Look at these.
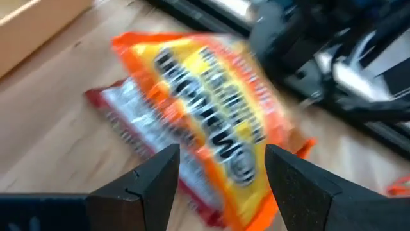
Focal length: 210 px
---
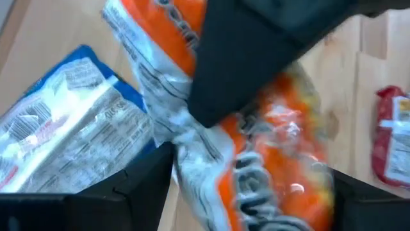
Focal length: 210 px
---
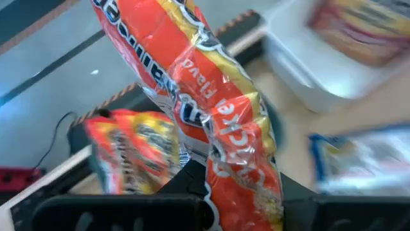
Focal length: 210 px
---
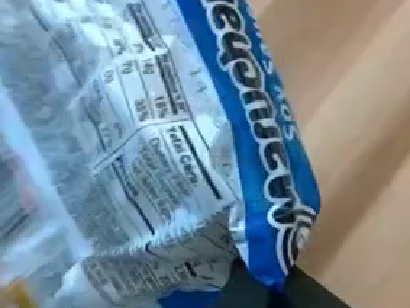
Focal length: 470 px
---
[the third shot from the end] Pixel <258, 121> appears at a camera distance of 7.1 cm.
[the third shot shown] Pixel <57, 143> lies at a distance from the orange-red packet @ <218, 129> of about 154.0 cm.
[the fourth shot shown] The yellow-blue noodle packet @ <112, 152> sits 10.9 cm from the camera.
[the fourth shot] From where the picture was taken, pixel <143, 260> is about 10.8 cm away.
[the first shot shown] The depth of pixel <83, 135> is 15.5 cm.
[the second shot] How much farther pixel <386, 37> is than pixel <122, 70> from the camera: 6.5 cm.
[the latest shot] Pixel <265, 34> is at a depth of 19.3 cm.
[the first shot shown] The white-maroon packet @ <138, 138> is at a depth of 15.2 cm.
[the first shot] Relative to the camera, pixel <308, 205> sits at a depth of 7.0 cm.
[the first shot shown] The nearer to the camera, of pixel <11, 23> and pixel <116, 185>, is pixel <116, 185>.
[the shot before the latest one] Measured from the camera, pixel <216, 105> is 7.0 cm away.
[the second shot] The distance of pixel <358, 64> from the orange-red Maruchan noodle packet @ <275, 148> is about 25.6 cm.
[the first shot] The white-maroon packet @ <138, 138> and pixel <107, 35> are 13.1 cm apart.
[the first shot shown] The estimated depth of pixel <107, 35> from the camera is 21.6 cm.
